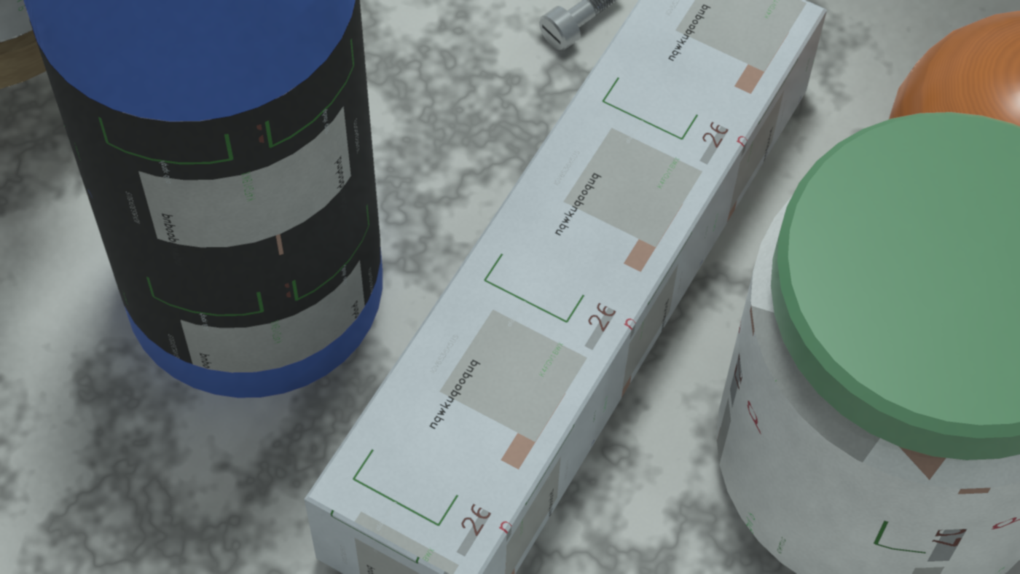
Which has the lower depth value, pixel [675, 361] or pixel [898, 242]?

It looks like pixel [898, 242] is nearer.

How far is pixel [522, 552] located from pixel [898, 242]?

Around 4.9 inches, point to point.

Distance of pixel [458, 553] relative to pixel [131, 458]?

Roughly 3.9 inches.

